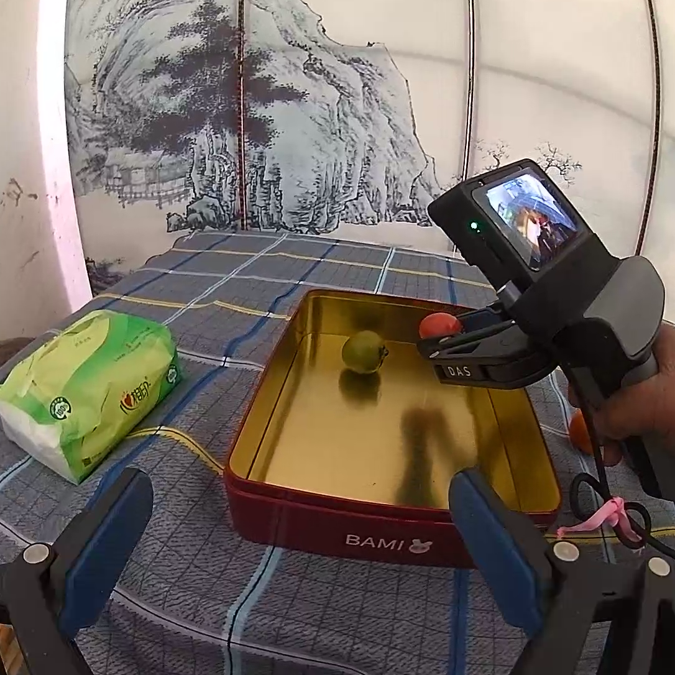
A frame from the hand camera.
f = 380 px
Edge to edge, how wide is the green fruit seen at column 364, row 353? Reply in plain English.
Just about 1.4 inches.
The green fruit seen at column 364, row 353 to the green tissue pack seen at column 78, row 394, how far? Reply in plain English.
The distance is about 8.6 inches.
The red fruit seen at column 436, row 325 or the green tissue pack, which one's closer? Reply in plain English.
Should be the green tissue pack.
